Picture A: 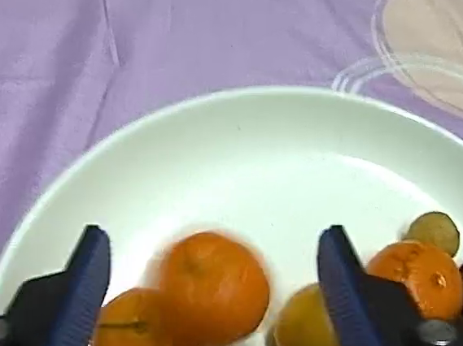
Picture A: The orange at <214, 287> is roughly 3.5cm across.
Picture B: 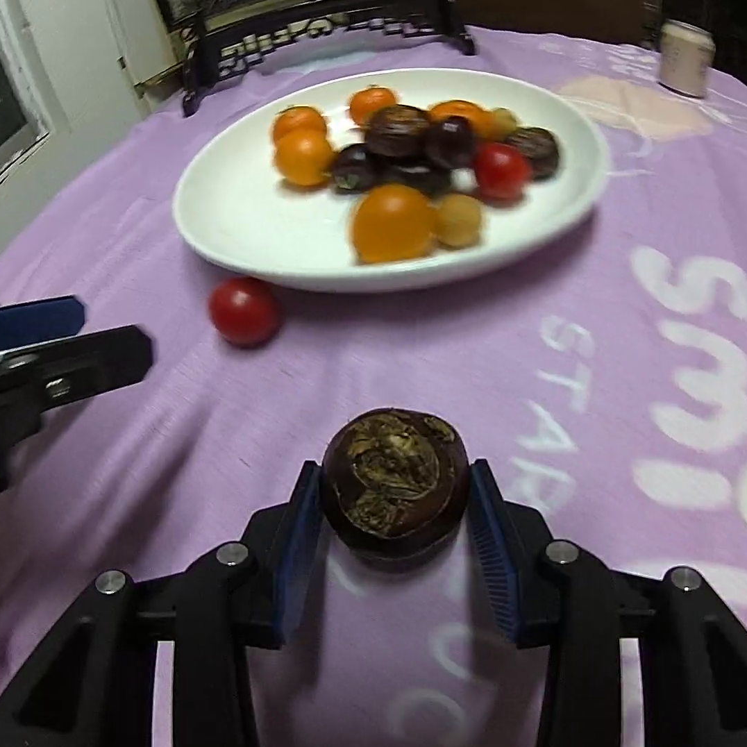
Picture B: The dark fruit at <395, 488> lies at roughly 10.4cm from the camera.
